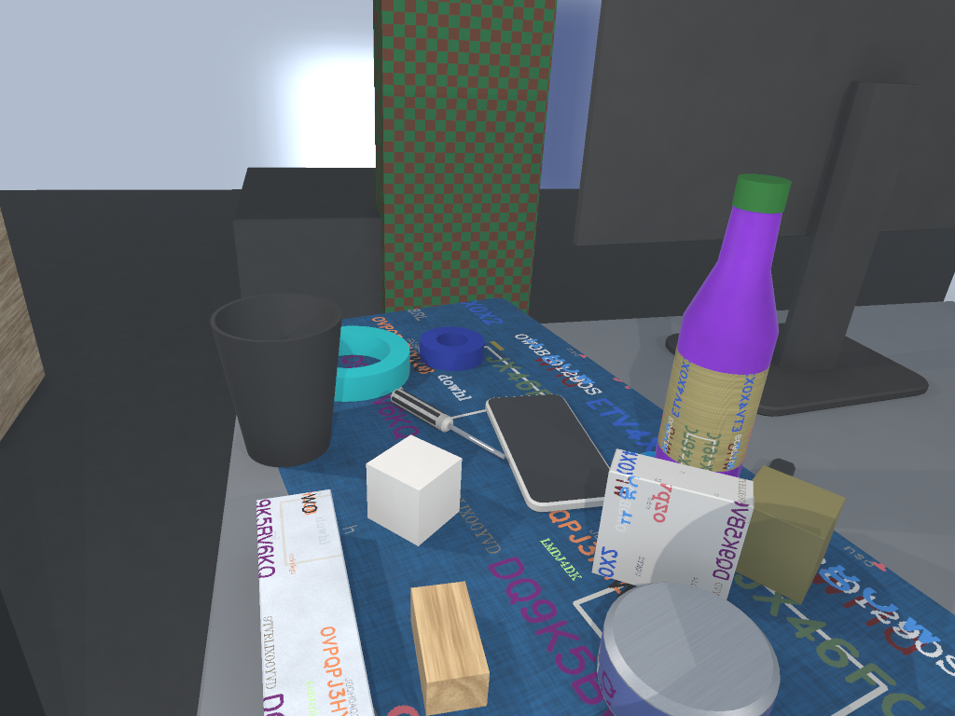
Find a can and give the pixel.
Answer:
(684,655)

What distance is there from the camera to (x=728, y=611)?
34.7 centimetres

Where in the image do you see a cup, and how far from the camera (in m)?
(281,373), 0.452 m

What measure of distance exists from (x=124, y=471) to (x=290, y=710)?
5.487 feet

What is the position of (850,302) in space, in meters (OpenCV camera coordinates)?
(0.363, -0.054, 0.645)

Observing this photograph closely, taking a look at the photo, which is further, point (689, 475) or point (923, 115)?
point (923, 115)

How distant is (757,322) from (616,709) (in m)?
0.236

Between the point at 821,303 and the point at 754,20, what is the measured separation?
0.876 feet

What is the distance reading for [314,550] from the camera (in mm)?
369

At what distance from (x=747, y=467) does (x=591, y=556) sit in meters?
0.178

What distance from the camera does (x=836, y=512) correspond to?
401mm

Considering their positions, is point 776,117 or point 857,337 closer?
point 776,117

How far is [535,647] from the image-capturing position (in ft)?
1.190

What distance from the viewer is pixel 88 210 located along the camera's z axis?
3.939 meters

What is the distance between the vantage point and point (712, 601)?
0.353 m

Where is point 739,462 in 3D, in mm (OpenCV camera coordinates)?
(180, 72, 456)

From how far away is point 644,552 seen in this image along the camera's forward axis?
39.4 centimetres

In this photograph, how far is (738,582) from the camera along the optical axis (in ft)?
1.361

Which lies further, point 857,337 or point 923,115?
point 857,337
